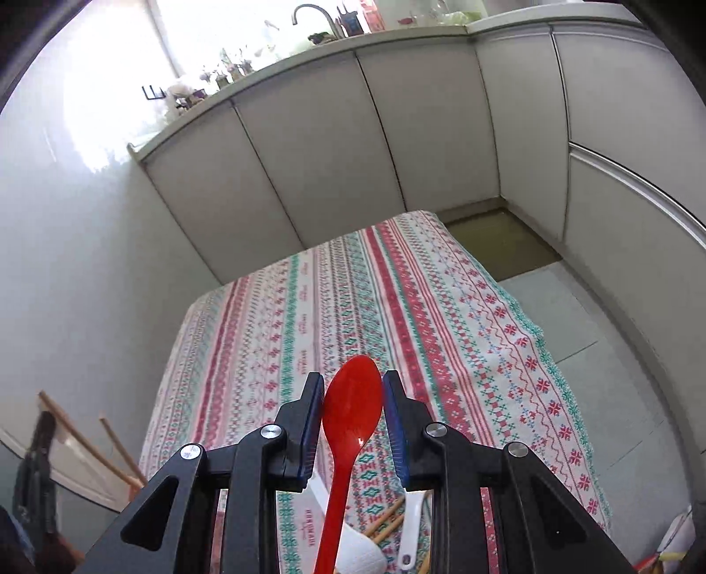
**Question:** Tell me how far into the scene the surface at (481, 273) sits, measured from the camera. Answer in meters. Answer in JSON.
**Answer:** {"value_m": 0.367}

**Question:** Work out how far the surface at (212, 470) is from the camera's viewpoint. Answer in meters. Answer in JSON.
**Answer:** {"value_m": 0.060}

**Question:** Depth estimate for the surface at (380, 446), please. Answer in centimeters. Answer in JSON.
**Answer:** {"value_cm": 24.5}

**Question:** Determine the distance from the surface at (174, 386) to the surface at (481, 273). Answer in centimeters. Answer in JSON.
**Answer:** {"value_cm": 55.6}

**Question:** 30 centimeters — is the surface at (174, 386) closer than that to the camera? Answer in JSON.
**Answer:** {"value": false}

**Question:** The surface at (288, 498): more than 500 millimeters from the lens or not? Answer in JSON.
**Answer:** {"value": false}

